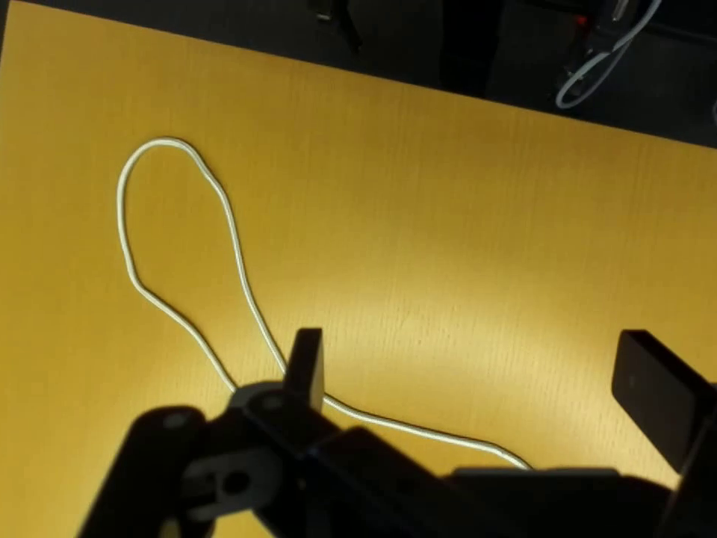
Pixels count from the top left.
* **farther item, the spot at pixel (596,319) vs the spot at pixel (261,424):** The spot at pixel (596,319).
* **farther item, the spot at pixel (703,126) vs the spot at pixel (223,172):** The spot at pixel (703,126).
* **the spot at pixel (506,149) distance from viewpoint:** 478 millimeters.
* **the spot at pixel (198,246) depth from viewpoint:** 540 millimeters.
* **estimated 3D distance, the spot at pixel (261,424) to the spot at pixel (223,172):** 450 millimeters.
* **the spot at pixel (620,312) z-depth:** 474 millimeters.
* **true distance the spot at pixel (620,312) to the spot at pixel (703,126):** 995 millimeters.
